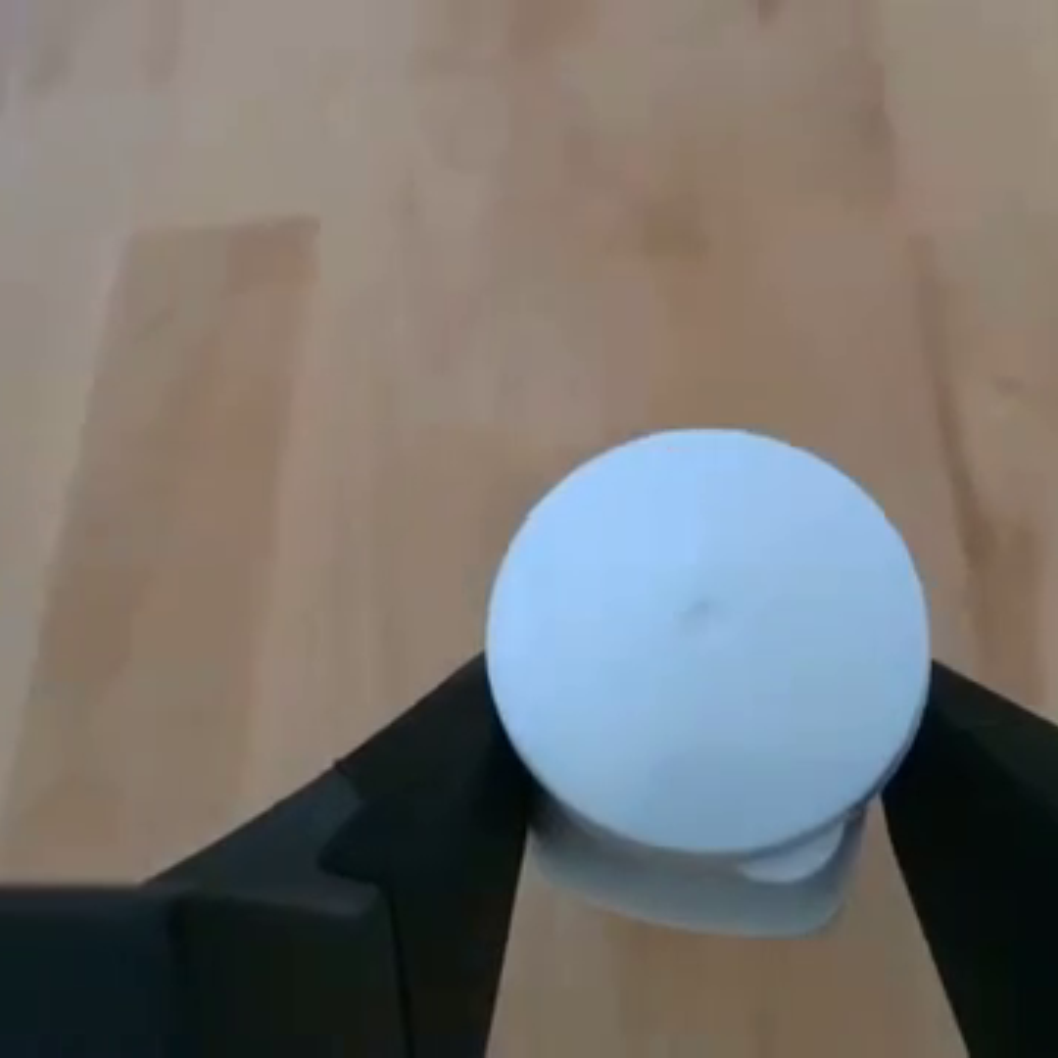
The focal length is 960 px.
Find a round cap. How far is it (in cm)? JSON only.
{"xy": [703, 618], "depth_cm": 8.4}
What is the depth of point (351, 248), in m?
0.23
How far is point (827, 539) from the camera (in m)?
0.09
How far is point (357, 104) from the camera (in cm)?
24.3
